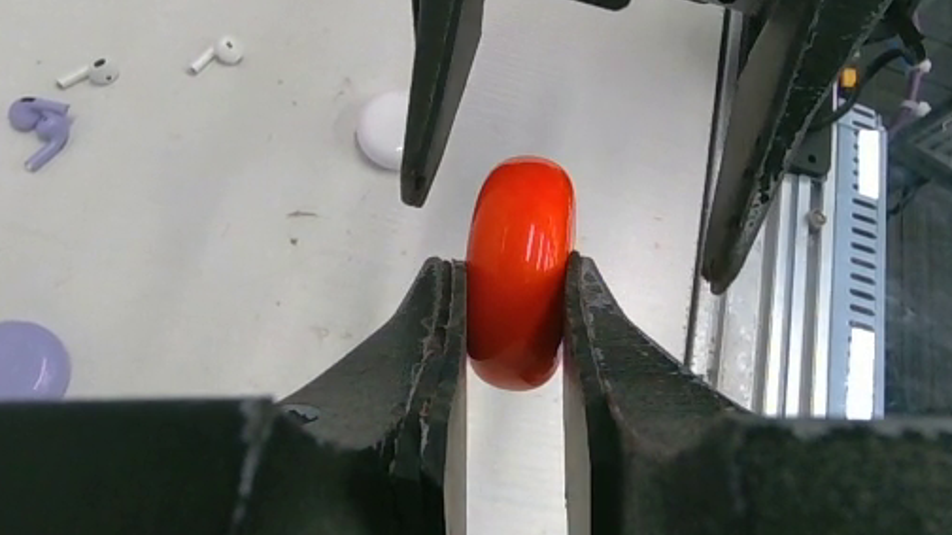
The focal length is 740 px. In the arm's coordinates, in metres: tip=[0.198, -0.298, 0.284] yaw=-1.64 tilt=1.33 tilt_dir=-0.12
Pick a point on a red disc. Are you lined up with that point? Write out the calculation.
Red disc: pixel (522, 233)
Spot straight below the gripper: (520, 274)
Gap right in the image: about -0.002 m
Gap up in the image: about 0.004 m
Image right, in the arm's axes = (cos(yaw), sin(yaw)) = (cos(-1.64), sin(-1.64)) = (-0.069, -0.998)
Image up, in the arm's axes = (-sin(yaw), cos(yaw)) = (0.998, -0.069)
Move = gap right * image right + gap up * image up = -0.002 * (-0.069, -0.998) + 0.004 * (0.998, -0.069) = (0.004, 0.002) m
Target = tip + move = (0.198, -0.298) + (0.004, 0.002) = (0.202, -0.296) m
Distance to move = sqrt(0.004^2 + 0.002^2) = 0.004 m
Lined up (within 0.02 m)? 0.004 < 0.02, so yes
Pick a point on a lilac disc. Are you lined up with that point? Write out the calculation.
Lilac disc: pixel (14, 362)
Spot straight below the gripper: (520, 274)
Gap right in the image: about -0.193 m
Gap up in the image: about 0.022 m, after correcting for the viewing angle (in raw pixels, the point is below the landing spot)
Image right, in the arm's axes = (cos(yaw), sin(yaw)) = (cos(-1.64), sin(-1.64)) = (-0.069, -0.998)
Image up, in the arm's axes = (-sin(yaw), cos(yaw)) = (0.998, -0.069)
Move = gap right * image right + gap up * image up = -0.193 * (-0.069, -0.998) + 0.022 * (0.998, -0.069) = (0.035, 0.191) m
Target = tip + move = (0.198, -0.298) + (0.035, 0.191) = (0.233, -0.107) m
Distance to move = sqrt(0.035^2 + 0.191^2) = 0.194 m
Lined up (within 0.02 m)? 0.194 >= 0.02, so no
